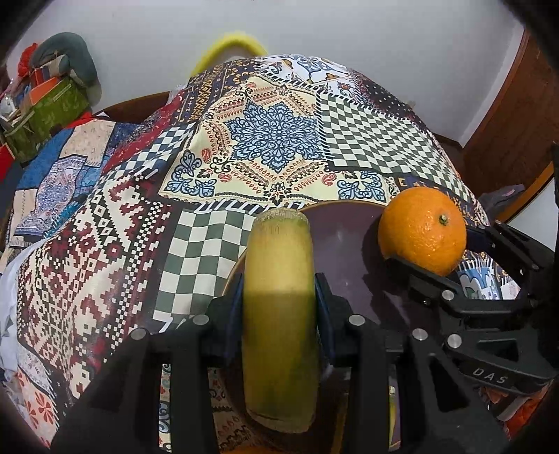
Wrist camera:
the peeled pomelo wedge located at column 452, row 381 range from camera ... not in the image
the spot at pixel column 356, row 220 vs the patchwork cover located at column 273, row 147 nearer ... the spot at pixel column 356, row 220
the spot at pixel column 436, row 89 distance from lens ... 105.5 centimetres
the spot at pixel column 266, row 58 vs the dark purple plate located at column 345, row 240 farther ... the spot at pixel column 266, row 58
